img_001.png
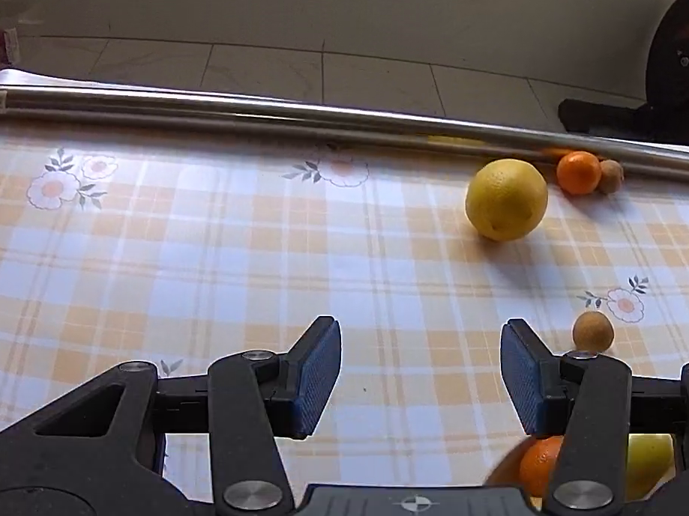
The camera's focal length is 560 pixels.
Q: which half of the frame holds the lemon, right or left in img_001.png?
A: right
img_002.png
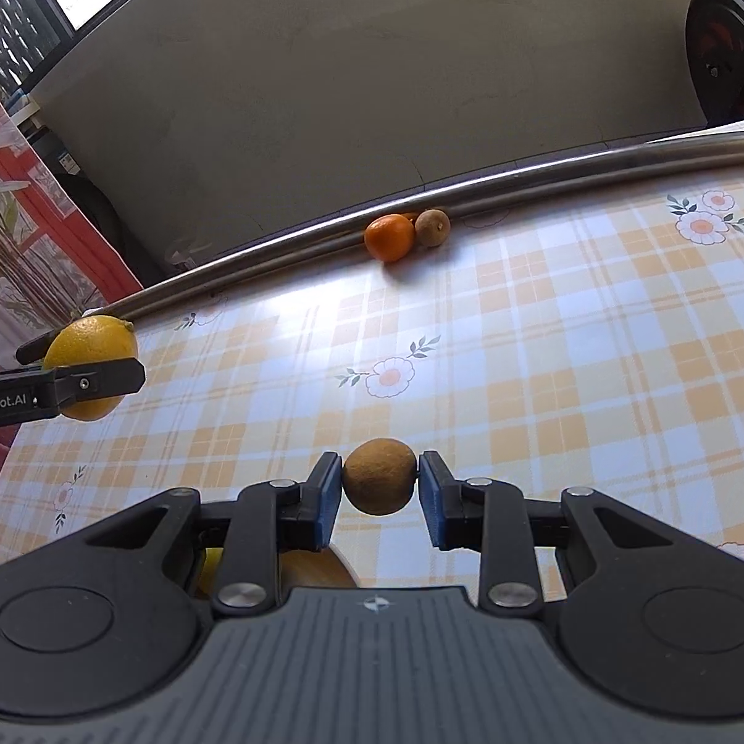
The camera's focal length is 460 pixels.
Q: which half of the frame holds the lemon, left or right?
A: left
